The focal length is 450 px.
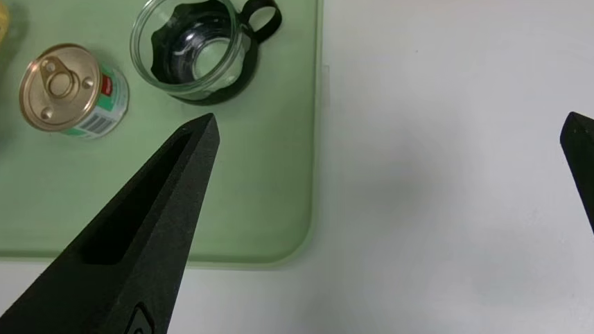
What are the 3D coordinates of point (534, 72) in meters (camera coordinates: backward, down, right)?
(-0.274, -0.061, 0.154)

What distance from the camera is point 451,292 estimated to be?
0.876 feet

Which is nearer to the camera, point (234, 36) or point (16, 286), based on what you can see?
point (234, 36)

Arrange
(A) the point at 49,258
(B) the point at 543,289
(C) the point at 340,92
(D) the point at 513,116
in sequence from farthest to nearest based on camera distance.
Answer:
1. (A) the point at 49,258
2. (C) the point at 340,92
3. (D) the point at 513,116
4. (B) the point at 543,289

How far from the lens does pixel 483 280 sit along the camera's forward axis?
0.262 metres

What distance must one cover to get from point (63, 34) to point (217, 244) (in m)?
0.228

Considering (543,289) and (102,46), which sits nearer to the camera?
(543,289)

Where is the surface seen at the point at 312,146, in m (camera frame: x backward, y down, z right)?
(-0.309, -0.014, 0.011)

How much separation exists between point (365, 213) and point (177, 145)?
201 millimetres

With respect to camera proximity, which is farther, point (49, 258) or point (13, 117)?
point (13, 117)

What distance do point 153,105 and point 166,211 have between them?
0.282 meters

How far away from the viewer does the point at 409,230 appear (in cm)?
28.1

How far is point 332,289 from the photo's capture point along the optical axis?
0.290 meters

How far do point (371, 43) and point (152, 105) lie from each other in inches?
6.73

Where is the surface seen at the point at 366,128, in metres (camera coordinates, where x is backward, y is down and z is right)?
(-0.302, -0.026, 0.048)

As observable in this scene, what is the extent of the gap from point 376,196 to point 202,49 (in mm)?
173

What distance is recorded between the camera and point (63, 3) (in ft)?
1.310

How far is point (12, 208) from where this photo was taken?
373 millimetres

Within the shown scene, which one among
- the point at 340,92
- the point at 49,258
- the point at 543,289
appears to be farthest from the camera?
the point at 49,258

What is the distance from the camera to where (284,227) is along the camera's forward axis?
305 millimetres

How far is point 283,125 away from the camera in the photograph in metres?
0.319

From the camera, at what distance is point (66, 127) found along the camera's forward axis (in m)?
0.329

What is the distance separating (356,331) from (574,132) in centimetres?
21.1
